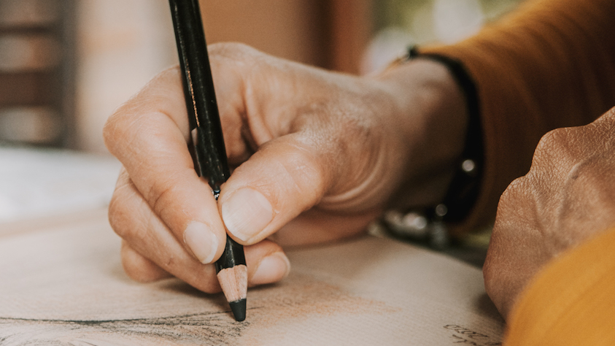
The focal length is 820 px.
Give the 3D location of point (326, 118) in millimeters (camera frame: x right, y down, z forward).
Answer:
(10, -30, 474)

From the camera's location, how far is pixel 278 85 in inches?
18.9

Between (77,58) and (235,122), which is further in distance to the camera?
(77,58)

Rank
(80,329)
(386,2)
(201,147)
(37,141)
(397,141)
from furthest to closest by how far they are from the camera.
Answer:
(386,2) → (37,141) → (397,141) → (201,147) → (80,329)

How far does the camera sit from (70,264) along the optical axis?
0.45 meters

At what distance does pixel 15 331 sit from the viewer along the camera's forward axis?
1.11 feet

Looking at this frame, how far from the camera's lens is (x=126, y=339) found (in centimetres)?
33

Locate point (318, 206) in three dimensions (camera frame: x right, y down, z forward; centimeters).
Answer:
(1, 2, 50)

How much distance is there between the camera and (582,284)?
0.26 metres

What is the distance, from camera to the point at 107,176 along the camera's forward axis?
0.75 m

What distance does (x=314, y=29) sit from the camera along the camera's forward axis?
1.81 meters

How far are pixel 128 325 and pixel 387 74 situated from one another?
300mm

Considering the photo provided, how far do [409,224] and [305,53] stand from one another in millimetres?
1234

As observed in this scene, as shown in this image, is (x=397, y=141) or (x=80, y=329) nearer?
(x=80, y=329)

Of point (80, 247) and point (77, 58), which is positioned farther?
point (77, 58)

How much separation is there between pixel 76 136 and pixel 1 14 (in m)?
0.24

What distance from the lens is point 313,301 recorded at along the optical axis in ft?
1.25

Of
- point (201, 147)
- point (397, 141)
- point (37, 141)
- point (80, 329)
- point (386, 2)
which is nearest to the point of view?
point (80, 329)

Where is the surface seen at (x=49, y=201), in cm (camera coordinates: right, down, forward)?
(-21, 2, 66)

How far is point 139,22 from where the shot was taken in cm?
150

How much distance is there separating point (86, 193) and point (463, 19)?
180 cm

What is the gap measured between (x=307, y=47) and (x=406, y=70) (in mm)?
1243

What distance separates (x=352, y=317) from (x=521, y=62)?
340 millimetres
